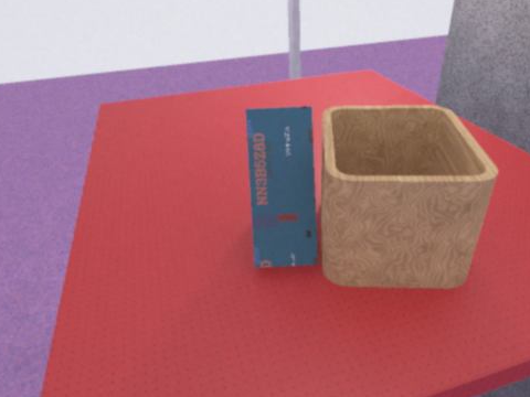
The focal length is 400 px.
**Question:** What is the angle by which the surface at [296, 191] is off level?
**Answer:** 64 deg

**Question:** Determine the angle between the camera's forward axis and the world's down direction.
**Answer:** 57 deg

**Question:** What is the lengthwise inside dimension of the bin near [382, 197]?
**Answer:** 15 cm

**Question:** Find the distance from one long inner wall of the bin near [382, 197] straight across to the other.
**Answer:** 12 cm

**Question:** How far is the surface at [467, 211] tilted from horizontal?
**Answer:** 90 deg

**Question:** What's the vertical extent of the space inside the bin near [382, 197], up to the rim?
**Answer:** 11 cm

